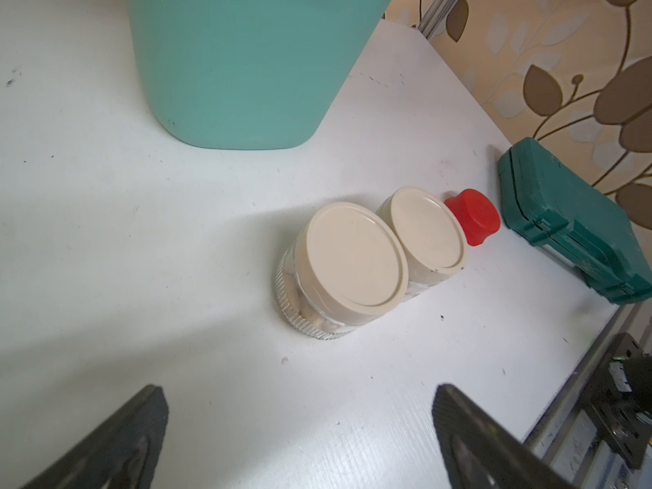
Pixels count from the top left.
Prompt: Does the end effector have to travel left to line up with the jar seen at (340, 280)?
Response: Nope

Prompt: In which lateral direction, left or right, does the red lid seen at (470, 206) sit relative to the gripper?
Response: Right

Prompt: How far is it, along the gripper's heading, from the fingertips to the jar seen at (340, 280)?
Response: Approximately 0.080 m

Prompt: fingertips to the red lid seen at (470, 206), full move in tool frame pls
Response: Right: 0.219 m; down: 0.030 m; forward: 0.270 m

